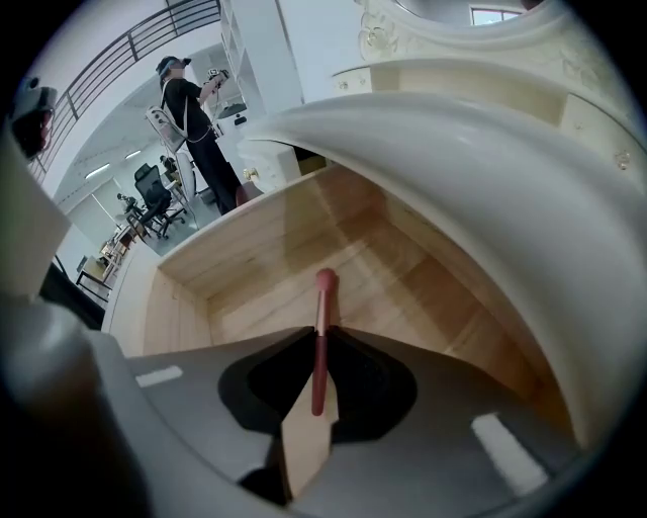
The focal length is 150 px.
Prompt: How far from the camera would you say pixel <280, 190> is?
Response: About 5.7in.

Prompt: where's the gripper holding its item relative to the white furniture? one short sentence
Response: The gripper is holding it over the open wooden-lined drawer.

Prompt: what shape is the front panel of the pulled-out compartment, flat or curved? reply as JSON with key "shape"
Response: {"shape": "curved"}

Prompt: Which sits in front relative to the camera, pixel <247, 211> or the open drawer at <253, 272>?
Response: Pixel <247, 211>.

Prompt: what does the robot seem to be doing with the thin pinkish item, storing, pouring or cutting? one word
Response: Storing

